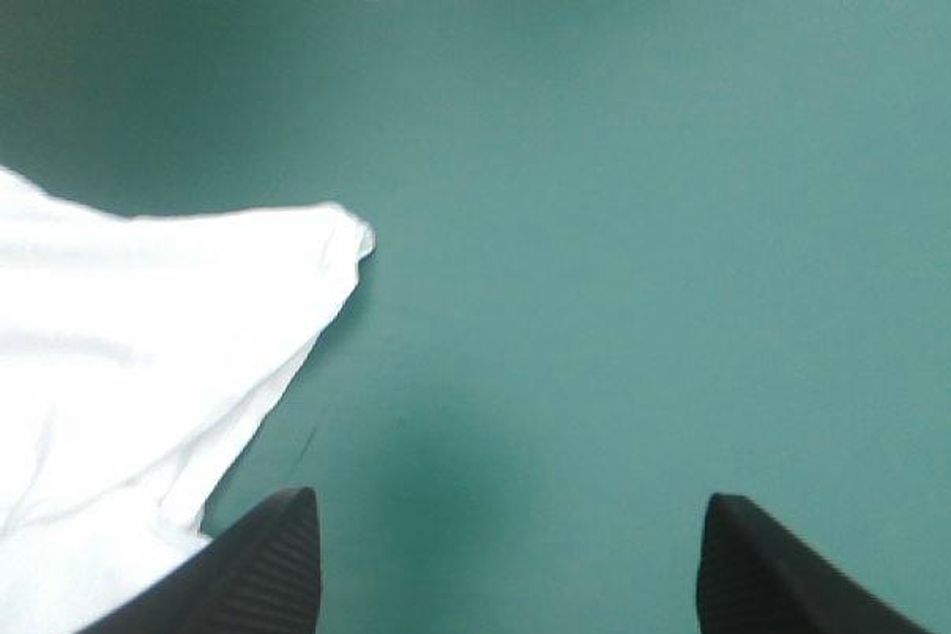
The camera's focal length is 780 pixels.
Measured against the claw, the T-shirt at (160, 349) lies left.
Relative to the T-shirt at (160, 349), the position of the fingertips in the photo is lower.
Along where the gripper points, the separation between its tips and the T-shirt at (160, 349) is 0.192 m.
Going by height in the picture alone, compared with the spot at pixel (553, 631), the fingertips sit higher.
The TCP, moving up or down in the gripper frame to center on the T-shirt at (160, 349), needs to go 0.041 m down.
